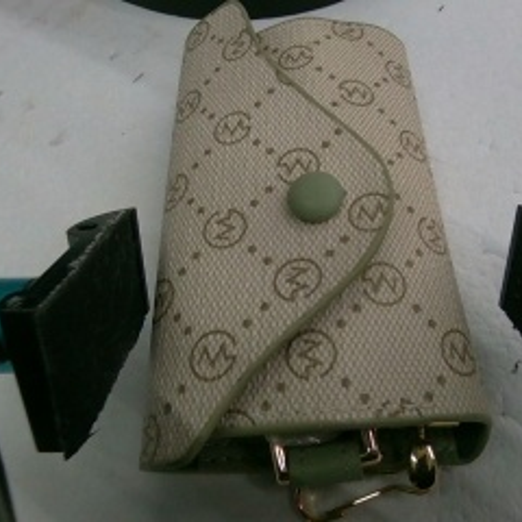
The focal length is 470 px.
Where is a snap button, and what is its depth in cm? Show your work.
Position in the image: (312, 199)
Edges: (288, 197), (344, 197)
Size in the image = 344 - 288 = 56 px
Actual size ≈ 1.0 cm
Depth = focal length · actual size / size in the image = 470 · 1.0 / 56 = 8.4 cm
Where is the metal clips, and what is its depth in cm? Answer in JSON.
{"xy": [423, 466], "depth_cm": 8.5}
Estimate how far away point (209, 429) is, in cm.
7.3
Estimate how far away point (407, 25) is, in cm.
15.8
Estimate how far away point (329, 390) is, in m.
0.076
